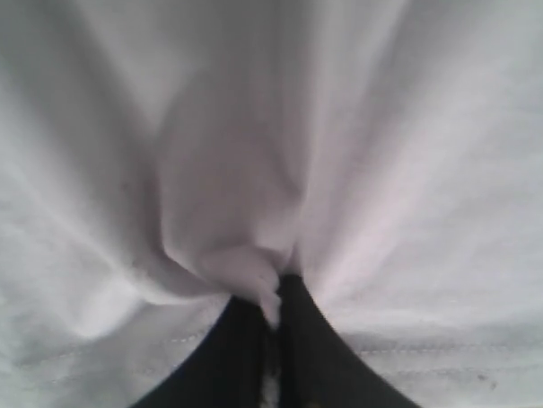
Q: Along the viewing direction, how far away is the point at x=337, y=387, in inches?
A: 2.8 inches
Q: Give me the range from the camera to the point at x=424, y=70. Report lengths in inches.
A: 3.9 inches
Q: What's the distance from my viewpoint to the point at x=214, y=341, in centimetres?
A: 8.5 centimetres
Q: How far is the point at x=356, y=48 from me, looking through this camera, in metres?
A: 0.097 metres
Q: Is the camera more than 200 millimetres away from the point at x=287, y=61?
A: no
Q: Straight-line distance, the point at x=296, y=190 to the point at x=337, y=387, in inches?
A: 2.1 inches
